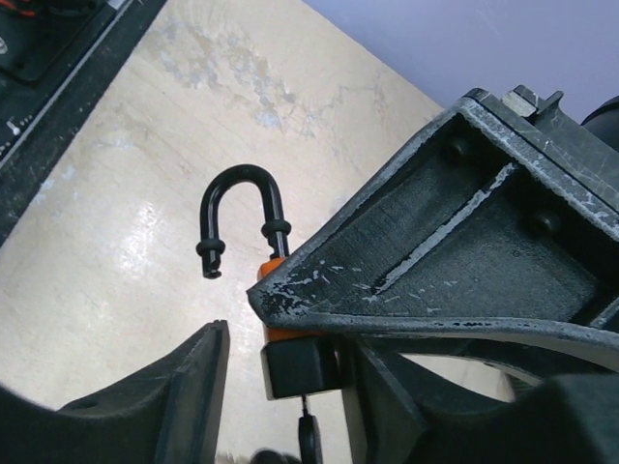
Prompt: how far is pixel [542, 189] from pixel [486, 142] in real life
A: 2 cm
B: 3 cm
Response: A

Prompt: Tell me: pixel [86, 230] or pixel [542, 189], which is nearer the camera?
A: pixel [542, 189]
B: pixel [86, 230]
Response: A

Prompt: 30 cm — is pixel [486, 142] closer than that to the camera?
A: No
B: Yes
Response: B

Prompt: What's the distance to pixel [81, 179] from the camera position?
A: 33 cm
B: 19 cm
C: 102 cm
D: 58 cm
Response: A

